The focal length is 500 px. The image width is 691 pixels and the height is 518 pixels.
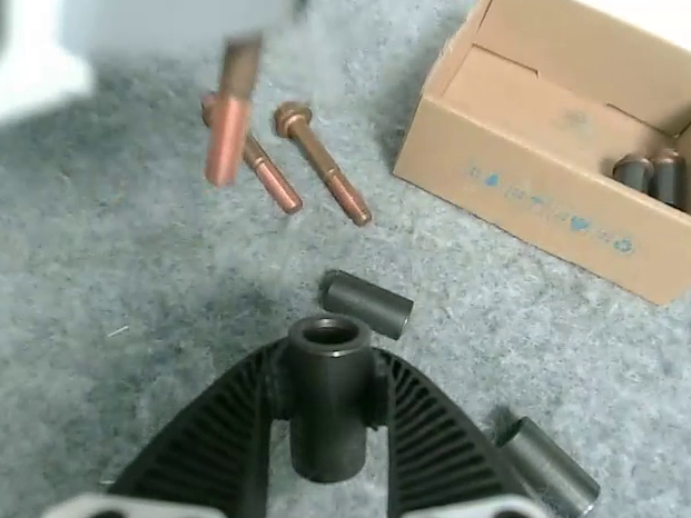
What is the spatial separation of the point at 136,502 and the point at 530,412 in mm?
168

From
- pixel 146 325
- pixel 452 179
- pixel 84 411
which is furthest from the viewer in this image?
pixel 452 179

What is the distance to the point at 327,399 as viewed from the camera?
11.2 cm

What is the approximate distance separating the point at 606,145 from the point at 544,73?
6.6 centimetres

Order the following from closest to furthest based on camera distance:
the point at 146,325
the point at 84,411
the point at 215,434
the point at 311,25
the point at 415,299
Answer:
the point at 215,434 → the point at 84,411 → the point at 146,325 → the point at 415,299 → the point at 311,25

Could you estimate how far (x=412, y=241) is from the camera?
24.0 cm

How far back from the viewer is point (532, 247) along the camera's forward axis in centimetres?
25.3

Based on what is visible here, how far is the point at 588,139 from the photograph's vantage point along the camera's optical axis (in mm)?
309

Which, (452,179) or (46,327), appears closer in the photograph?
(46,327)

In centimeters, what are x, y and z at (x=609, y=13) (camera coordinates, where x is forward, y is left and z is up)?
(29.6, -15.7, 14.6)

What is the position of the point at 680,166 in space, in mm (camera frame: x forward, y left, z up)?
(283, -191, 53)

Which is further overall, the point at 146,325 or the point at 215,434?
the point at 146,325

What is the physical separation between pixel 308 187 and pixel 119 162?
0.087 m

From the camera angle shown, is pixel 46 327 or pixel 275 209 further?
pixel 275 209

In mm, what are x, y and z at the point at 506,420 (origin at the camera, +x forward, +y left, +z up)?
(197, -64, -64)

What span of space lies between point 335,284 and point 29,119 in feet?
0.544

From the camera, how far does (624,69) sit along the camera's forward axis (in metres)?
0.312

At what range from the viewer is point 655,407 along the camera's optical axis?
0.213 m

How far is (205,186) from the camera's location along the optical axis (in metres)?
0.235

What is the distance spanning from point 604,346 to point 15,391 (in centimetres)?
23.5

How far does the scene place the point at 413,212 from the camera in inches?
9.87

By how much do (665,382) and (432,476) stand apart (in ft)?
0.617

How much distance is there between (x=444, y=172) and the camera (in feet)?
0.802
